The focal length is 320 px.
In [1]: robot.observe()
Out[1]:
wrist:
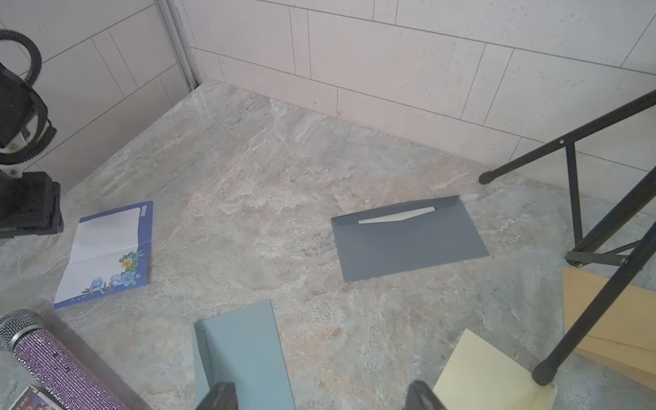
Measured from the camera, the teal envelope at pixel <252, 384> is 0.39 m away.
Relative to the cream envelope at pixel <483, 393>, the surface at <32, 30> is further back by 0.14 m.
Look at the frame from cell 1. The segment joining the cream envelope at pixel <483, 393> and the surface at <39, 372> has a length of 0.53 m.
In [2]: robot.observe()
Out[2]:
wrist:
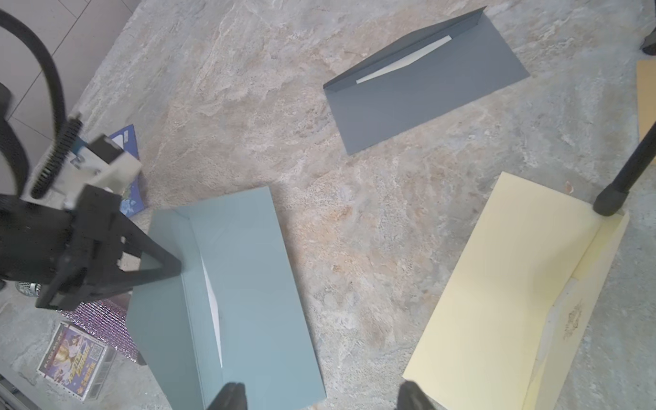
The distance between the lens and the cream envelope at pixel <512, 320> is 0.30 m.
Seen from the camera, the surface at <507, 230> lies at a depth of 0.33 m.
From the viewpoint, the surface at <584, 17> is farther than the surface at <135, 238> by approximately 0.09 m.
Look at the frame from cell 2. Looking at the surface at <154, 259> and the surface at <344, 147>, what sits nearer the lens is the surface at <154, 259>.
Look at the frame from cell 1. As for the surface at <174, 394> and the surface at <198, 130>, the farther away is the surface at <198, 130>.
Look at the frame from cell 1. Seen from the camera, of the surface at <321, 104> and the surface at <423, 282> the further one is the surface at <321, 104>.
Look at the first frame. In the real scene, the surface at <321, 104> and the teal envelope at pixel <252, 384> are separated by 0.51 m, point to point.
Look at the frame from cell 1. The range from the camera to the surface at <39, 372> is 0.37 m.
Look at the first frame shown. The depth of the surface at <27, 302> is 0.46 m.
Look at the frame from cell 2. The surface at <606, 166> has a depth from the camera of 0.32 m.
